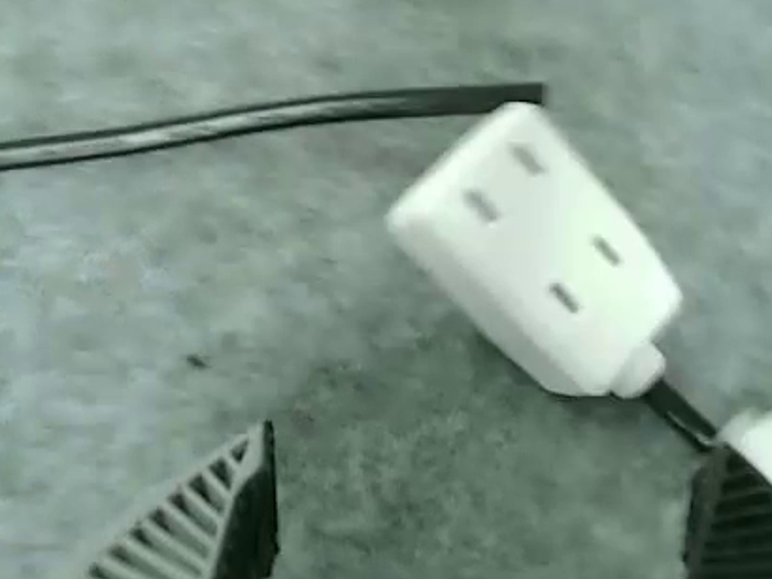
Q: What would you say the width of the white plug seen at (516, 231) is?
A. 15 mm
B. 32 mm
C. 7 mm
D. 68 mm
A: B. 32 mm
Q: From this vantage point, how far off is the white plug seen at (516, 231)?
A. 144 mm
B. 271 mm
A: A. 144 mm
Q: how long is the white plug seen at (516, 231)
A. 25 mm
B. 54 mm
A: B. 54 mm
